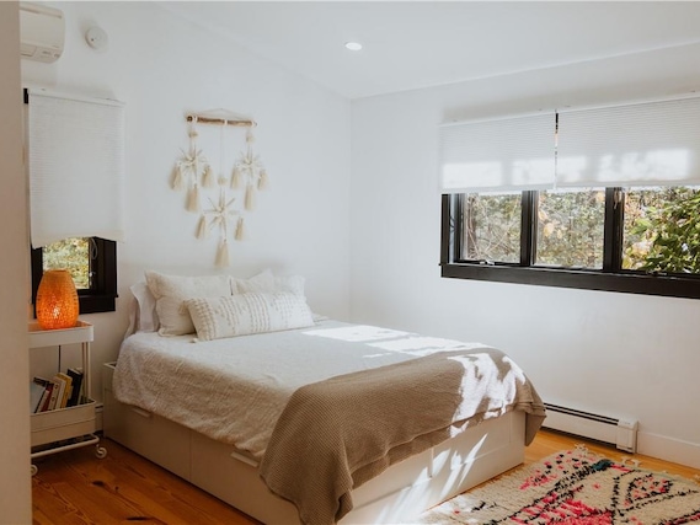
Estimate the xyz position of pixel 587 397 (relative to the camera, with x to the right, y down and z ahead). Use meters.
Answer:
(1.46, 0.83, 3.86)

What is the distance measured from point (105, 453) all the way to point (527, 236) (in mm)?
2871

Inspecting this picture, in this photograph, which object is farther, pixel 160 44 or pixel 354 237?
pixel 354 237

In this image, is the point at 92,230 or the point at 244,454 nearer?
the point at 244,454

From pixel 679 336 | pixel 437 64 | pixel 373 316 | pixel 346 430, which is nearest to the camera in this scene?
pixel 346 430

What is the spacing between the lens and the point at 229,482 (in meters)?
2.86

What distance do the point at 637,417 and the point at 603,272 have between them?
0.87 m

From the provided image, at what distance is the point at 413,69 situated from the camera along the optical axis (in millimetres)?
4339

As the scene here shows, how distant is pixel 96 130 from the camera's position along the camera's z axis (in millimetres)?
3636

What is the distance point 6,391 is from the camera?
2.63 ft

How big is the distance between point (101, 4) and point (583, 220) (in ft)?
10.4

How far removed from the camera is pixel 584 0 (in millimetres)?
3132

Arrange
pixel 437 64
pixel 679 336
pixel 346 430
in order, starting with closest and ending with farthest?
1. pixel 346 430
2. pixel 679 336
3. pixel 437 64

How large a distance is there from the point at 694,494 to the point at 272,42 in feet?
11.9

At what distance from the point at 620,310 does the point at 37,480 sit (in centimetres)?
332

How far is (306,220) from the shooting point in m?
4.90

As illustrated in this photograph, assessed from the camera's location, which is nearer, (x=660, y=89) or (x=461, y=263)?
(x=660, y=89)

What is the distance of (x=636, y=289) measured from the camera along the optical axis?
3.63 meters

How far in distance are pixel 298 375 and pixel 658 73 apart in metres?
2.62

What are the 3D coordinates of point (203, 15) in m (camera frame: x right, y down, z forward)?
(-0.93, -1.57, 3.99)

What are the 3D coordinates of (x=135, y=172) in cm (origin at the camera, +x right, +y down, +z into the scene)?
(-132, -55, 388)

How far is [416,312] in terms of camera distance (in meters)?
4.77

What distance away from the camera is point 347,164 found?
17.0ft
